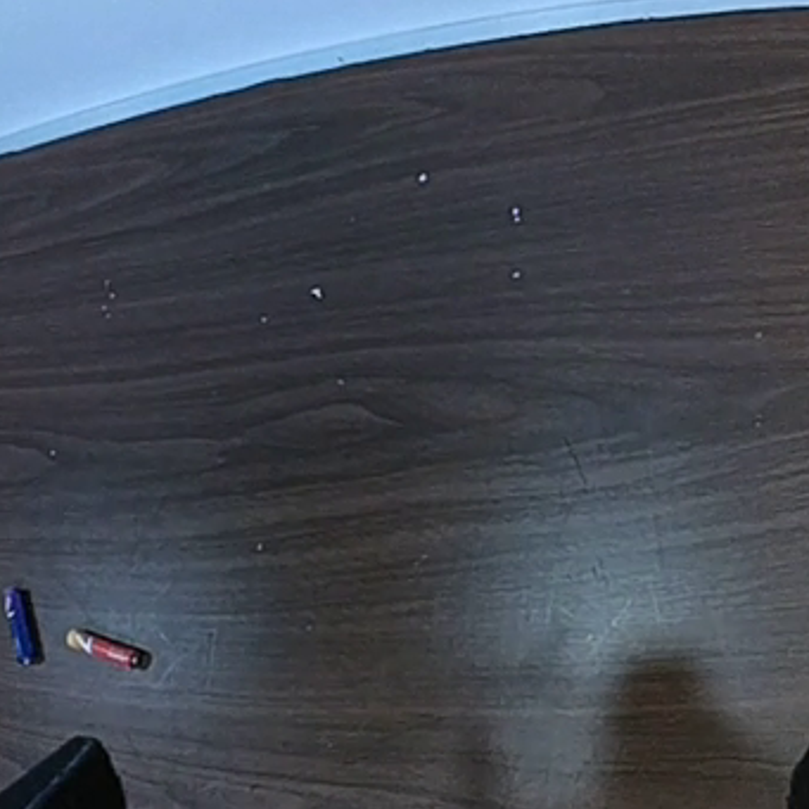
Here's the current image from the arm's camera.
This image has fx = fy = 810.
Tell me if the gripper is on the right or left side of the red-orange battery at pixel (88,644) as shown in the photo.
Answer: right
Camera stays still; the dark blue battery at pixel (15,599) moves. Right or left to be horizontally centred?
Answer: right
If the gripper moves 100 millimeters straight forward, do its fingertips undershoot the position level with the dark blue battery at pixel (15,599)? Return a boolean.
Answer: true
